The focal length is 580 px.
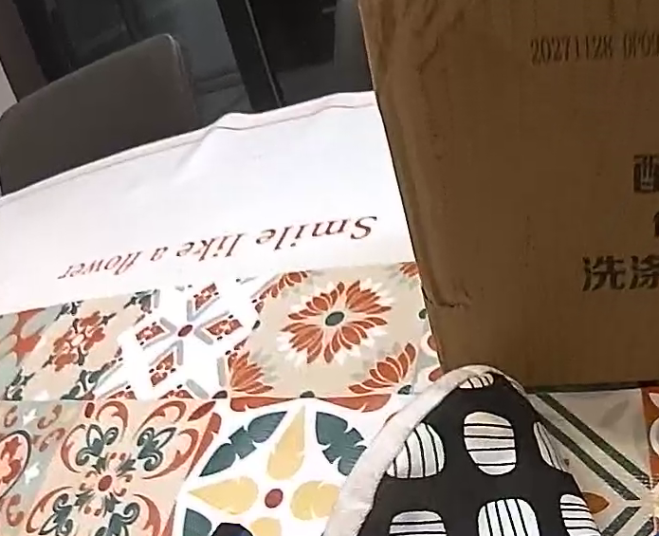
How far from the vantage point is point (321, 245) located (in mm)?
342

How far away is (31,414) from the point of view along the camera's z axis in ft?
1.010

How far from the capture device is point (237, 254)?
1.204ft

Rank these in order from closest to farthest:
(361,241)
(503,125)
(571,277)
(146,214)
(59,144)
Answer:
1. (503,125)
2. (571,277)
3. (361,241)
4. (146,214)
5. (59,144)

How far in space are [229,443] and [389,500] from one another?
12.3 centimetres

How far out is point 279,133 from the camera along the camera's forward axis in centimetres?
53.5

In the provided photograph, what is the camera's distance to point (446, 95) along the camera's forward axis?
14.5cm

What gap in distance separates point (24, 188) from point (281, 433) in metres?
0.731

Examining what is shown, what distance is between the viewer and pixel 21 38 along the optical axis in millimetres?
1625

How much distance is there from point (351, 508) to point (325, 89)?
3.037 metres

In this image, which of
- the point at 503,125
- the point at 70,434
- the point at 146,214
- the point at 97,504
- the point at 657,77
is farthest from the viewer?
the point at 146,214

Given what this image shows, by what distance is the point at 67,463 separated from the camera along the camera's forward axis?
0.260 metres

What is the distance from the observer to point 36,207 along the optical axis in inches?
25.49

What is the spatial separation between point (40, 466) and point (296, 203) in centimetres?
23.2

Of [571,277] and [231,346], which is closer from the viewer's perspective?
[571,277]

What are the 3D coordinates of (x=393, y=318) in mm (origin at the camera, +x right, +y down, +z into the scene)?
(30, 23, 268)

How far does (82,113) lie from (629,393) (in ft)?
2.445

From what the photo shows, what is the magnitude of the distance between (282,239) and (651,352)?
0.237 metres

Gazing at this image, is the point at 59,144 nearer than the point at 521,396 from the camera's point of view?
No

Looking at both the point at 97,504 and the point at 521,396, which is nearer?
the point at 521,396

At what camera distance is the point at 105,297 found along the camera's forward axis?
15.15 inches

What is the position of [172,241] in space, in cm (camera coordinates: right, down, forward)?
(-11.6, -2.2, 41.8)

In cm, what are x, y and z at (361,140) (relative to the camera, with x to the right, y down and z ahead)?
(2.3, -10.2, 46.0)
